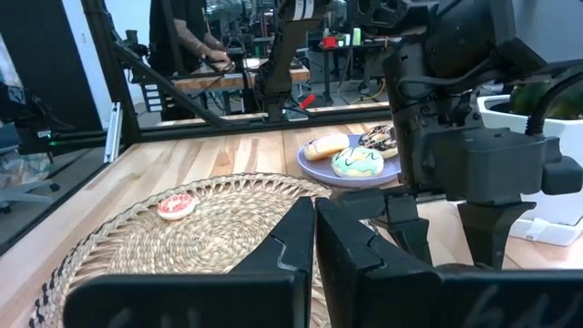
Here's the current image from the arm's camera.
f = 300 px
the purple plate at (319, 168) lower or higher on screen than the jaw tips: higher
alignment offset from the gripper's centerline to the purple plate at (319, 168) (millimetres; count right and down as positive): [37, 130]
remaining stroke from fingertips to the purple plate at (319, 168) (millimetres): 382
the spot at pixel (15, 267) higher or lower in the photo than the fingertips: lower
